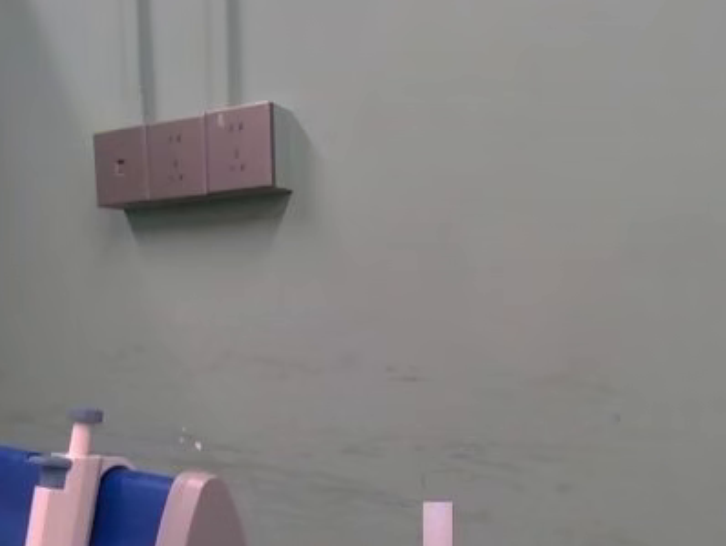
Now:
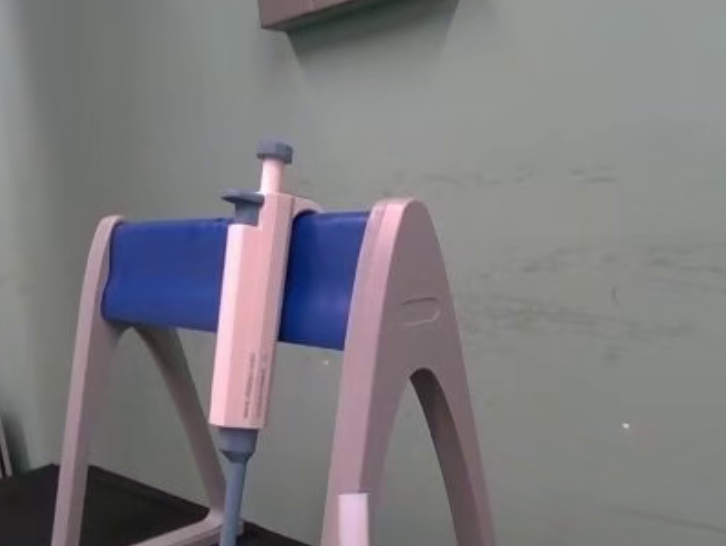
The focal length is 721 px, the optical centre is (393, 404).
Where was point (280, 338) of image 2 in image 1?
out of view
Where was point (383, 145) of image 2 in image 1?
[214, 324]
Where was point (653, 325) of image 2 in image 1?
[457, 511]
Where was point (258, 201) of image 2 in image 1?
[65, 466]
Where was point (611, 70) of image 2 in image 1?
[417, 287]
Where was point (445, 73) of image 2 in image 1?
[273, 269]
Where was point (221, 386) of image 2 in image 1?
out of view
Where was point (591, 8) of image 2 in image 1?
[400, 233]
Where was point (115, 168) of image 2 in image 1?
out of view
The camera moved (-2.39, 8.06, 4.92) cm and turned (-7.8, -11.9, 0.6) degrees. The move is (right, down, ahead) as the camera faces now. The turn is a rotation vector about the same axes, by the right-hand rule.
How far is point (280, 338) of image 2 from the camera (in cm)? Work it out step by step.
Same point in image 1: out of view, so can't triangulate
Estimated depth ≈ 38.2 cm
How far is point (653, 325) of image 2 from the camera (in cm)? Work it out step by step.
Same point in image 1: (457, 511)
Lens distortion: small
With the camera's turn undone = (457, 511) rotated by (7.8, 11.9, -0.6) degrees = (612, 413)
Parallax in y = 413 − 325 = 88 px
Pixels from centre = 413 − 404 = 9 px
Depth = (focal length × move down − pixels from centre × move ahead) ÷ parallax = (721 × 8.06 − 9 × 4.92) ÷ 88 = (5811.26 − 44.28) ÷ 88 = 5766.98 ÷ 88 = 65.5 cm
